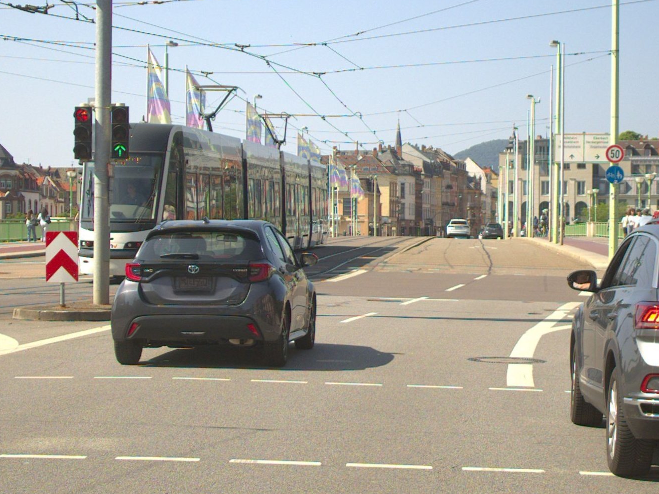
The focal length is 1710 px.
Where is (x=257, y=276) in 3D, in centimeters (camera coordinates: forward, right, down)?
(1629, -69, 28)

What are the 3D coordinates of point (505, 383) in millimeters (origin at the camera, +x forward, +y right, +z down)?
(16052, 1659, 1277)

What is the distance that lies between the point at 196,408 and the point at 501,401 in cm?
288

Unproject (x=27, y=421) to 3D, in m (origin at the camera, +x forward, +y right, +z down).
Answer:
(12.47, -2.21, 1.27)

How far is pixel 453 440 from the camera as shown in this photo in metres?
11.9

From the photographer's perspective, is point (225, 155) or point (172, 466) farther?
point (225, 155)

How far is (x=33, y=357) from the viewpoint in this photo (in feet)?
60.2

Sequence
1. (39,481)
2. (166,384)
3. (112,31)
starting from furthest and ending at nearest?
(112,31) > (166,384) > (39,481)

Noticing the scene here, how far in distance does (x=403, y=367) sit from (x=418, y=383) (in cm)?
176

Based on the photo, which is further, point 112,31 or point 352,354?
point 112,31

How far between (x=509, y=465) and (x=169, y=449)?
7.35ft

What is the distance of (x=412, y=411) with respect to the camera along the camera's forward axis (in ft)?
44.5

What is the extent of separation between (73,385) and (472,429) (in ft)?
13.6

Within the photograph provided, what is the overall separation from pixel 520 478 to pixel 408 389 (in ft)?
16.8

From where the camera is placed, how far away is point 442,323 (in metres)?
25.6

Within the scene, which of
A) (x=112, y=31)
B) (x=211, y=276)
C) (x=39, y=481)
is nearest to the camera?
(x=39, y=481)

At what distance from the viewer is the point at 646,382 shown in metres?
9.56

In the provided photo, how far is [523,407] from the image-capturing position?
1417 centimetres

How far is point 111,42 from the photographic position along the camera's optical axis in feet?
85.3

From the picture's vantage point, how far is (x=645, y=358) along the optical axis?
9.59 m

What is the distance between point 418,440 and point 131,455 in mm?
2105

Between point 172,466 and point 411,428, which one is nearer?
point 172,466

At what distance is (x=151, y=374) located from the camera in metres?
16.3
